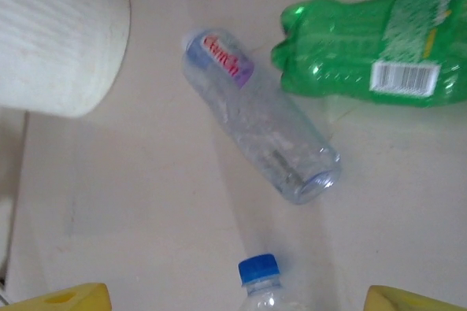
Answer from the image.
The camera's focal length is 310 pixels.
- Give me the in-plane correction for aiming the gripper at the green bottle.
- Roughly 0.090 m to the right and 0.064 m up.
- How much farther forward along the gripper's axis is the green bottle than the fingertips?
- 0.101 m in the pointing direction.
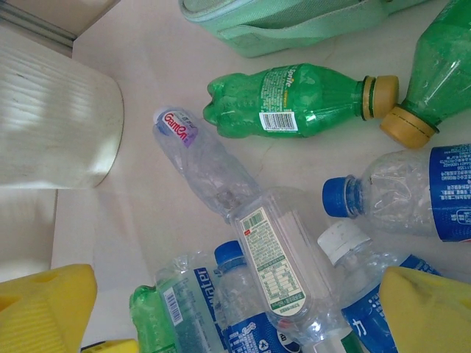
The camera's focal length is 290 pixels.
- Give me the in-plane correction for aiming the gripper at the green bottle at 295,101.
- Roughly 0.043 m to the right and 0.026 m up.
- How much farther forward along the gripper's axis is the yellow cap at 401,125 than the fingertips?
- 0.107 m in the pointing direction.
